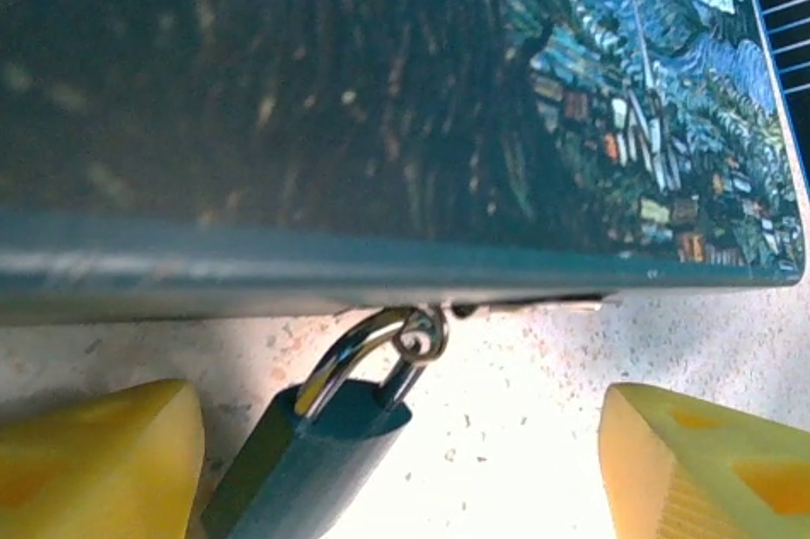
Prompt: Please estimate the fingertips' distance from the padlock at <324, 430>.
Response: Around 12 mm, I'd say.

